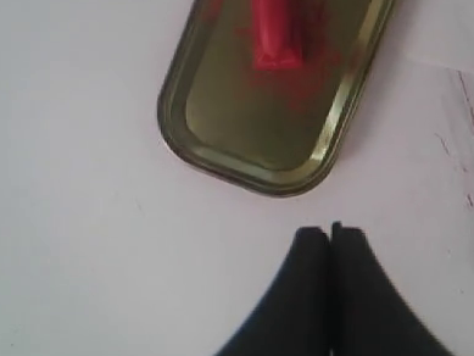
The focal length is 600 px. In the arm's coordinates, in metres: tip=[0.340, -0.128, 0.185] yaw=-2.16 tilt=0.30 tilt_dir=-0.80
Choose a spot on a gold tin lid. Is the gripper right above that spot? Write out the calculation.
Gold tin lid: at (262, 129)
Where the gripper would land: (301, 157)
Offset right in the picture ≈ -0.018 m
Offset up in the picture ≈ 0.013 m
Picture right, in the arm's axes = (cos(yaw), sin(yaw)) = (cos(-2.16), sin(-2.16)) = (-0.556, -0.831)
Picture up, in the arm's axes = (-sin(yaw), cos(yaw)) = (0.831, -0.556)
Move = offset right * picture right + offset up * picture up = -0.018 * (-0.556, -0.831) + 0.013 * (0.831, -0.556) = (0.021, 0.008) m
Target = tip + move = (0.340, -0.128) + (0.021, 0.008) = (0.361, -0.120) m
Distance to move = sqrt(0.021^2 + 0.008^2) = 0.022 m
Lined up (within 0.02 m)? 0.022 >= 0.02, so no
